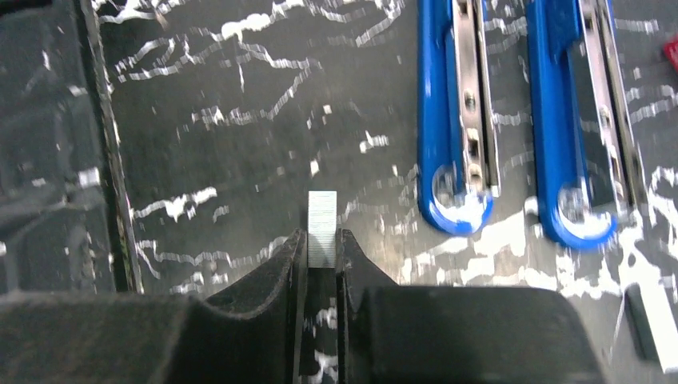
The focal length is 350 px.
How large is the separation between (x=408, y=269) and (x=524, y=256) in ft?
0.199

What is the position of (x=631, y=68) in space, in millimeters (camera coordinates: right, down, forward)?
(174, -76, 205)

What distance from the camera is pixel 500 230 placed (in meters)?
0.179

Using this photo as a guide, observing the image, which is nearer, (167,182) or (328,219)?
(328,219)

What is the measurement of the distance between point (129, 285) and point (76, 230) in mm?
41

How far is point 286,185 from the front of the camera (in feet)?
0.595

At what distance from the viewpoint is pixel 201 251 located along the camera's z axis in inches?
6.78

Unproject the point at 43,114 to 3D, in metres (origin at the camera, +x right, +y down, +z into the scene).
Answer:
(-0.164, -0.045, 0.189)

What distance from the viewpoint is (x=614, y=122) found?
0.542ft

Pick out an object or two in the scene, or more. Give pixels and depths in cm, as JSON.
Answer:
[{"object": "stapler", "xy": [452, 120], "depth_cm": 16.9}]

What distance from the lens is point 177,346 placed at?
3.4 cm

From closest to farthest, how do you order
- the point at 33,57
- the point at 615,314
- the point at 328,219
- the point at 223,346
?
the point at 223,346
the point at 328,219
the point at 615,314
the point at 33,57

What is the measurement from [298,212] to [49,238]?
0.126 metres

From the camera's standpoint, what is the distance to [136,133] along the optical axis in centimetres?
18.6

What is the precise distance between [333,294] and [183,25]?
176 mm

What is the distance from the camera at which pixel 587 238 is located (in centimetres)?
17.2

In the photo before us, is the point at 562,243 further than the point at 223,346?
Yes

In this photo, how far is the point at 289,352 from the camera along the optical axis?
0.279 feet
